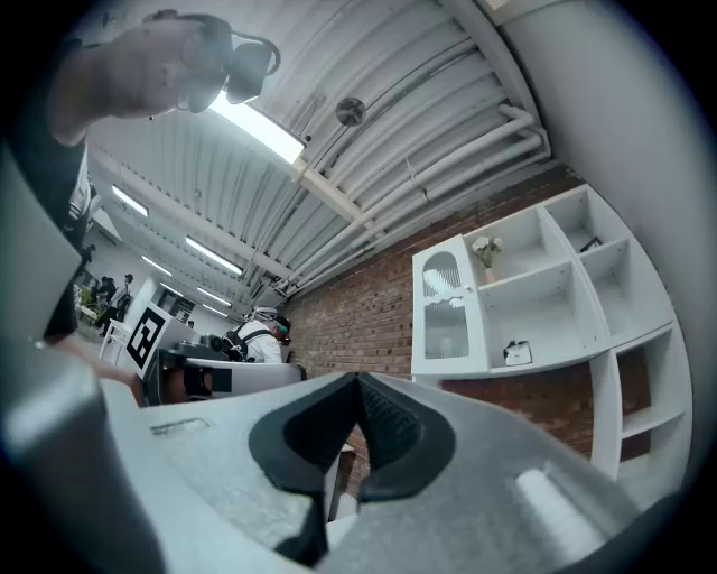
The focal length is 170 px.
the spot at pixel x=222, y=219 ↔ the spot at pixel x=335, y=150 distance (meters) = 2.52
farthest of the spot at pixel x=462, y=221 and the spot at pixel x=376, y=200 = spot at pixel x=376, y=200
distance camera to the spot at pixel x=419, y=182 (meters) = 1.20
the spot at pixel x=335, y=150 distance from lens (meters) = 1.46
depth order the spot at pixel x=288, y=262 vs the spot at pixel x=411, y=305 - farther = spot at pixel x=288, y=262
depth of the spot at pixel x=222, y=219 (meters) = 2.51
